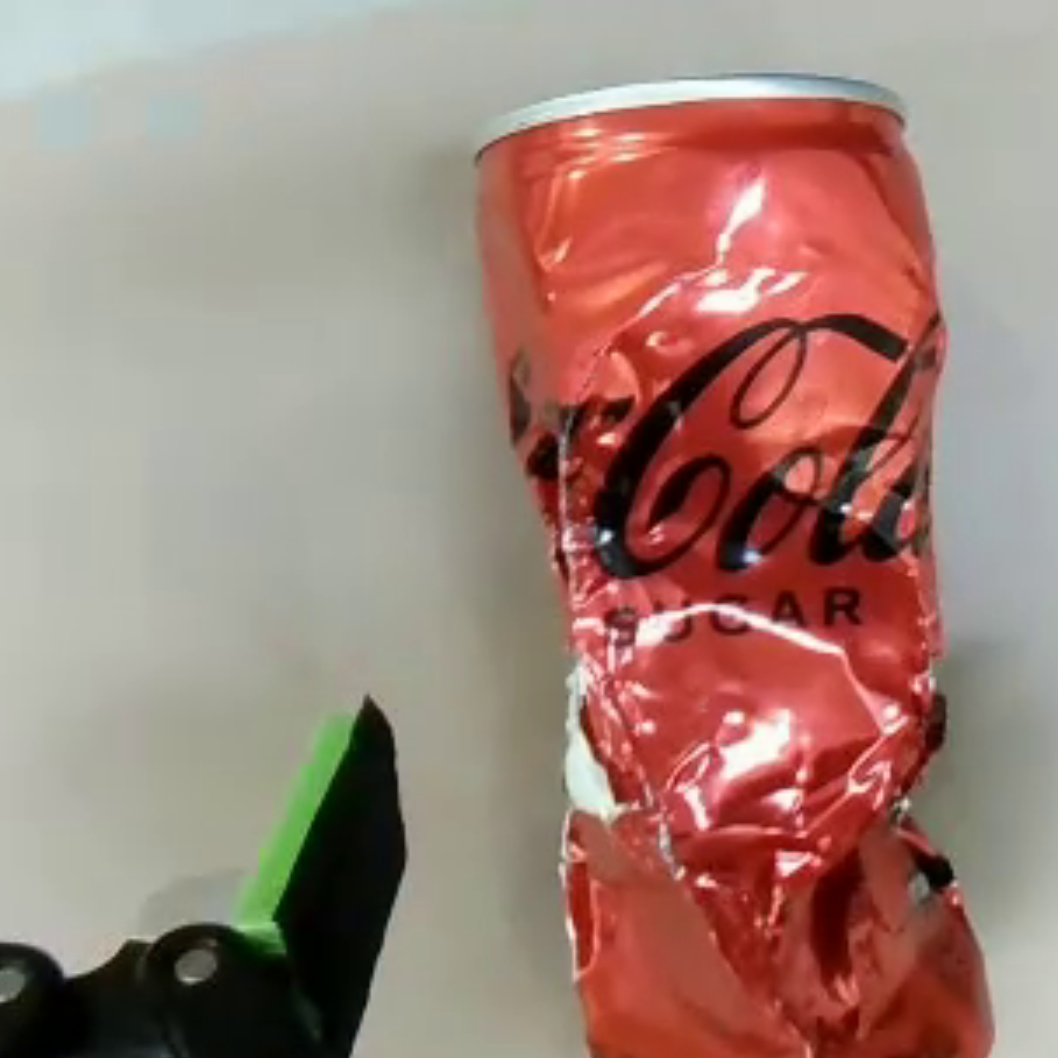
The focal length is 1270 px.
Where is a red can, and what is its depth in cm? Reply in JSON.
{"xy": [707, 256], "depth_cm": 12.6}
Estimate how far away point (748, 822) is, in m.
0.132
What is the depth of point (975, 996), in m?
0.145
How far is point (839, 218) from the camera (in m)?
0.127
